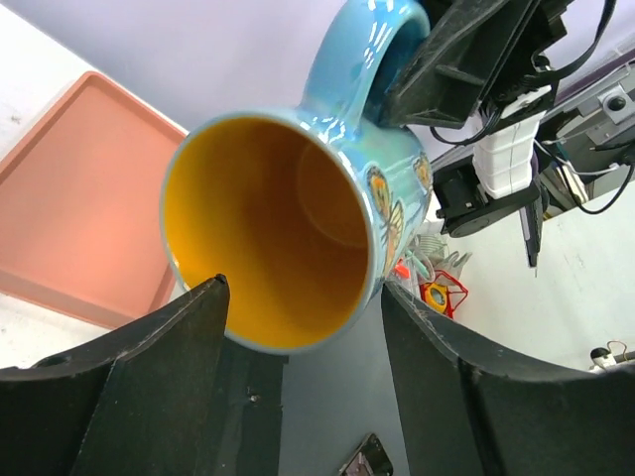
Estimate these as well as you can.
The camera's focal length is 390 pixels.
With pixel x increasing to the right, is the tray at (82, 255)'s x-coordinate minus the image centre's x positive or negative?
negative
To slide the tray at (82, 255) to the nearest side edge of the photo, which way should it move, right or left?
left
